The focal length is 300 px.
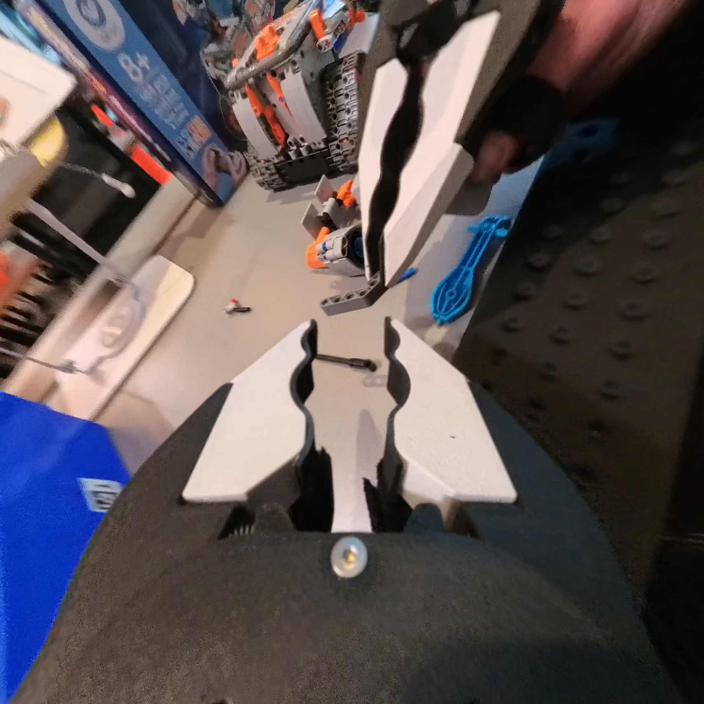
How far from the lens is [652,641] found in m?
0.106

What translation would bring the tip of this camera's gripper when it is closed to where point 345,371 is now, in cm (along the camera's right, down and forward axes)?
(-0.5, 3.1, 7.4)

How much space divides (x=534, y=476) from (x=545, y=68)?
15.2cm

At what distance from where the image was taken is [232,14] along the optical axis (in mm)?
370

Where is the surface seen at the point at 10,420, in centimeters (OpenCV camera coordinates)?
(-27.6, 5.5, 23.9)

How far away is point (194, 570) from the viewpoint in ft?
0.156

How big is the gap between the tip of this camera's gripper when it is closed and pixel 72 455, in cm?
27.9

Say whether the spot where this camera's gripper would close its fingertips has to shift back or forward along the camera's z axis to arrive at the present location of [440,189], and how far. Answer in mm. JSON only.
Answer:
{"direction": "back", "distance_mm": 28}

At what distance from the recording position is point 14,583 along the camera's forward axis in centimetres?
13.8

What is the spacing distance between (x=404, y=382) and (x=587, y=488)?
0.098 meters

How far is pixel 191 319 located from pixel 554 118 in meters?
0.358

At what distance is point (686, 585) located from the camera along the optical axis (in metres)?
0.108

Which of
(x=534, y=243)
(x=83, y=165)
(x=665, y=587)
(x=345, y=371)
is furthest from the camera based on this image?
(x=83, y=165)

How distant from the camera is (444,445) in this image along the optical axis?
0.239ft

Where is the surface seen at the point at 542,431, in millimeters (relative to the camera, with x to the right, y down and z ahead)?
(90, 38, 139)

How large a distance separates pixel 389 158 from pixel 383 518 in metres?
0.190

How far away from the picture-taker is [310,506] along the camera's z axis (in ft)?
0.626

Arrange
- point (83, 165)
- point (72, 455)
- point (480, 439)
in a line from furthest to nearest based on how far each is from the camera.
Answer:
point (83, 165) → point (72, 455) → point (480, 439)

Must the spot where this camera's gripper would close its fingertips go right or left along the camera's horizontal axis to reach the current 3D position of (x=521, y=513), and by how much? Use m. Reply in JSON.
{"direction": "right", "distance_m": 0.034}

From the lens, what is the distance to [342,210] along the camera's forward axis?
28.3cm

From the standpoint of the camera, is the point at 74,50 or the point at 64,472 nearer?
the point at 64,472

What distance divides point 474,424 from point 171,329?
0.378 m

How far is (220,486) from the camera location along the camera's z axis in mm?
64

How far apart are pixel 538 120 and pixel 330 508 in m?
0.222

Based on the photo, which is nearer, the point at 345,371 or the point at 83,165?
the point at 345,371

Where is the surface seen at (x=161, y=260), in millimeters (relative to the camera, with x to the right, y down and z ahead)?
(-284, -136, 442)

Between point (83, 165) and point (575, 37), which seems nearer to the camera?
point (575, 37)
